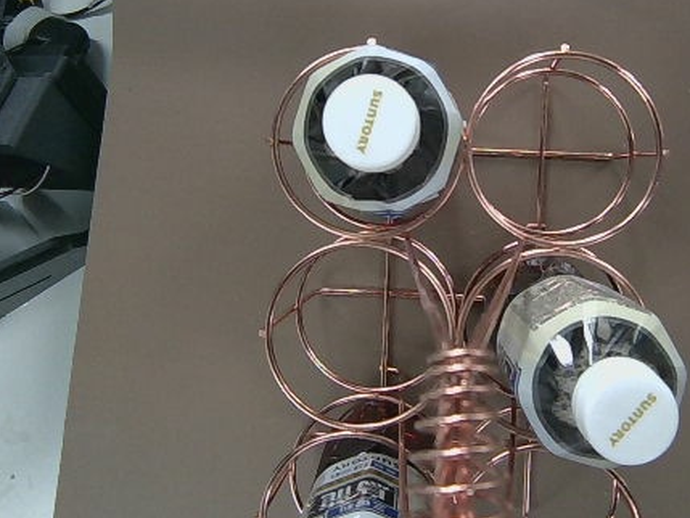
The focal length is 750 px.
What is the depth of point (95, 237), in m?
0.458
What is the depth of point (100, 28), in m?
0.555
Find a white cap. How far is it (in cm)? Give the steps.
Location: (623, 406)
Endpoints: (589, 439), (661, 381)
Apparent size = sqrt((661 - 589)**2 + (439 - 381)**2) = 92 px
True size ~ 3.1 cm
Depth = focal length * true size / apparent size = 750 * 3.1 / 92 = 25.3 cm
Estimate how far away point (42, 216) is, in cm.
56.0
